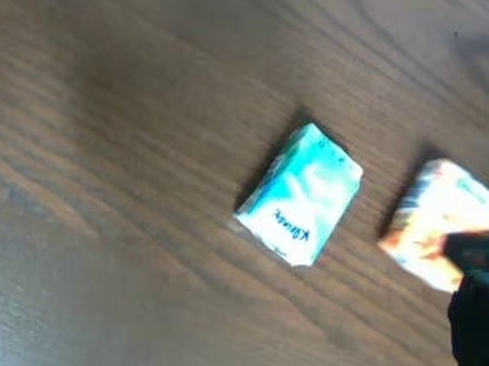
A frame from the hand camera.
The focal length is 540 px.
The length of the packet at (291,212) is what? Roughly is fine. Roughly 76 mm.
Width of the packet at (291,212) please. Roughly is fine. Roughly 52 mm.
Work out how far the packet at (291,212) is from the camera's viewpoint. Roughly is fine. Roughly 328 mm.
